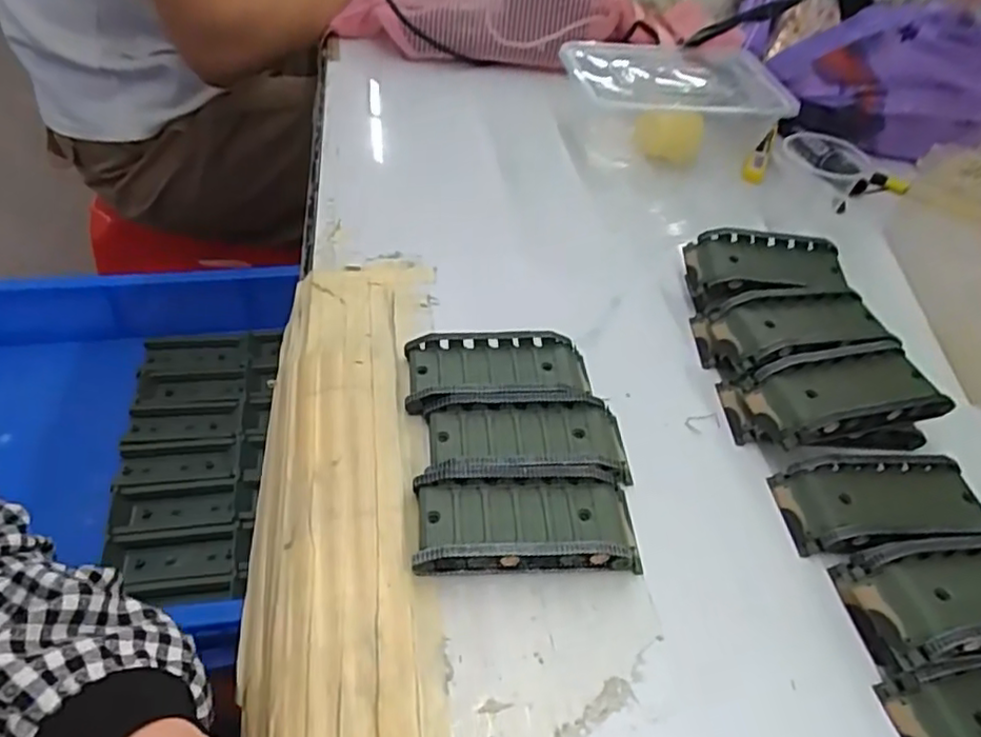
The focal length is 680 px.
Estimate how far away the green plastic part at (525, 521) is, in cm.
29.6
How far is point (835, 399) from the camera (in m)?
0.335
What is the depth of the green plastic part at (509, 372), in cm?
35.6
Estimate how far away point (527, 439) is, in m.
0.318
